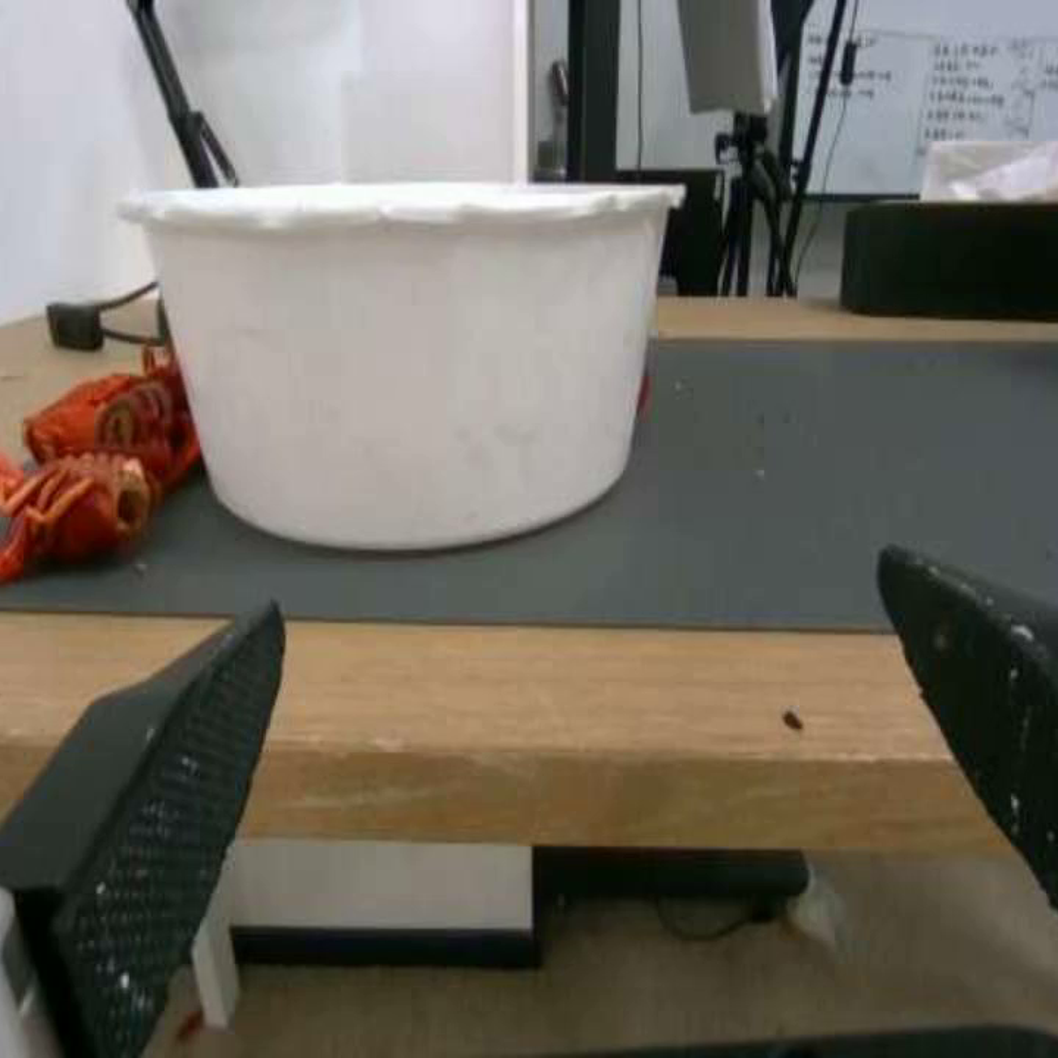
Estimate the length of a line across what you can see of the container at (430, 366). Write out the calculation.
Real span ≈ 16.9 cm
Edge pixels: (181, 366), (642, 366)
Span in the image = 642 - 181 = 461 px
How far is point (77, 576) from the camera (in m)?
0.237
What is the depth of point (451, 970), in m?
1.053
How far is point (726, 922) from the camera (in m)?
1.122
